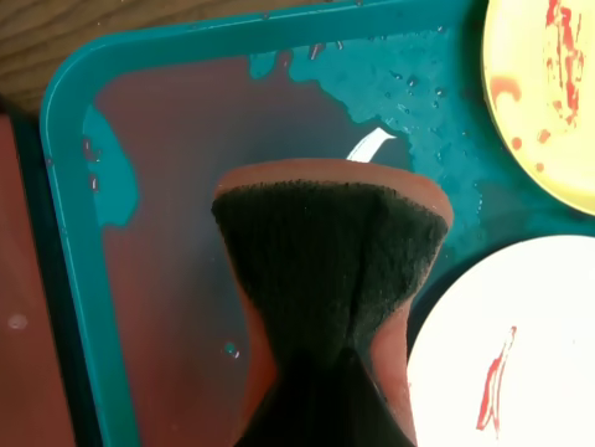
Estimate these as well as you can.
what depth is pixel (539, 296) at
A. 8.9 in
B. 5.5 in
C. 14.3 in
A. 8.9 in
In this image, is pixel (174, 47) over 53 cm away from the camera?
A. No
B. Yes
A. No
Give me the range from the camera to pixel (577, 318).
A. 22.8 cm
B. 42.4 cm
A. 22.8 cm
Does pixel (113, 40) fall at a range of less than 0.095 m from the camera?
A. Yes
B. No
B. No
